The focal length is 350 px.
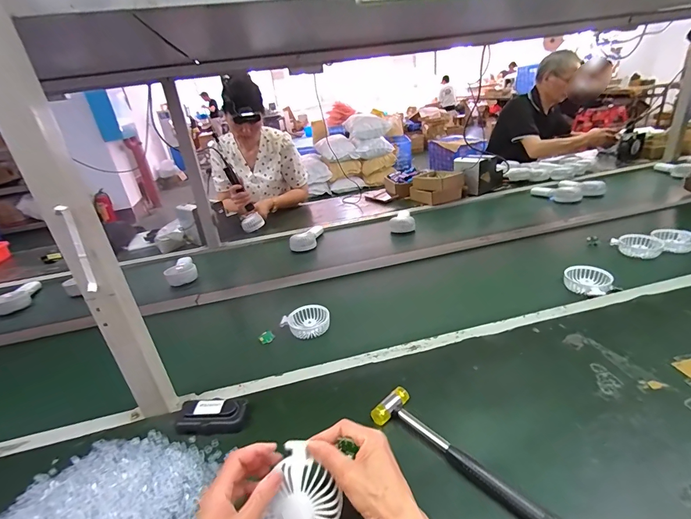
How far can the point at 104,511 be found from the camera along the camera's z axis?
16.38 inches

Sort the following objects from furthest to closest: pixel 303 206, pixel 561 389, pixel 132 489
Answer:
pixel 303 206 → pixel 561 389 → pixel 132 489

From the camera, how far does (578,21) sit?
1.19 metres

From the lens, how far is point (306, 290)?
95.6 centimetres

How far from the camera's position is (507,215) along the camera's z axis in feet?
4.22

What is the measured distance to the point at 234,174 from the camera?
1367 mm

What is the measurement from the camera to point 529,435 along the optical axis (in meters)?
0.47

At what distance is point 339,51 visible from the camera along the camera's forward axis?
107.4 centimetres

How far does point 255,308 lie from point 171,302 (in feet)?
0.71

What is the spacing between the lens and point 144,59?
0.91 metres

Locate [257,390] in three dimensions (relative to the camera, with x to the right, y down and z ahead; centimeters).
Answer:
(-14.9, 22.2, 59.6)

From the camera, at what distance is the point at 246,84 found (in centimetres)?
128.6

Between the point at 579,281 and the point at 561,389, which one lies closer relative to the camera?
the point at 561,389

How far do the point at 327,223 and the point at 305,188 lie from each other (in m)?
0.31

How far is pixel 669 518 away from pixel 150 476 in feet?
1.98

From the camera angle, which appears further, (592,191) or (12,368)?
(592,191)

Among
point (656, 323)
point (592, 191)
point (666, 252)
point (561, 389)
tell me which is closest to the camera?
point (561, 389)

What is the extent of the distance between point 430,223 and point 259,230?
65.1cm

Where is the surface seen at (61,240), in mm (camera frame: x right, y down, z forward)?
(-352, -24, 434)

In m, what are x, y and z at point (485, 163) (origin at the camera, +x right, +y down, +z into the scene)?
(0.565, -0.385, 1.406)

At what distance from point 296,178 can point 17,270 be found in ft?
3.62

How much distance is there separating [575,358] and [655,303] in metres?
0.25

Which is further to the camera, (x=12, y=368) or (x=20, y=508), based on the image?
(x=12, y=368)
